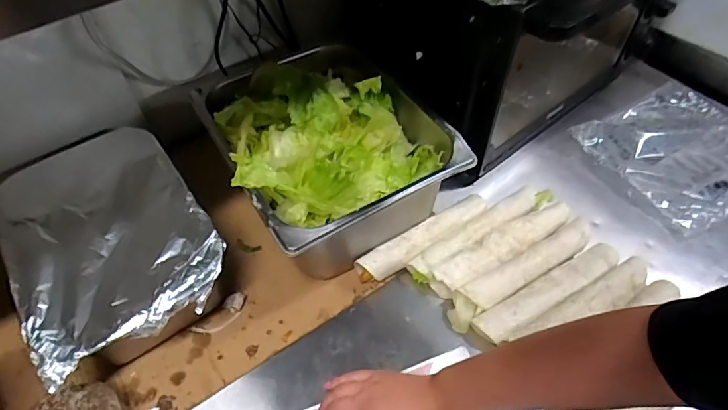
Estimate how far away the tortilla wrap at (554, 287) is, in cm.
60.9
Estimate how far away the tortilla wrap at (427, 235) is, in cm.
65.7
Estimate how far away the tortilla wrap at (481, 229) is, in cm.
67.1
